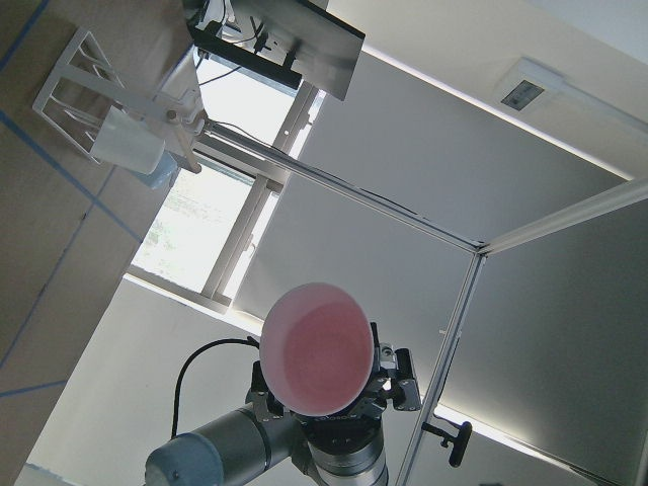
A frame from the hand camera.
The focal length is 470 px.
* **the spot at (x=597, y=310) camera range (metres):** 2.8
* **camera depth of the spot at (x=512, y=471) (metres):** 2.6
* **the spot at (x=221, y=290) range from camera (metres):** 2.7
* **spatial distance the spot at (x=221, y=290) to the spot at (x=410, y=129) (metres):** 1.5
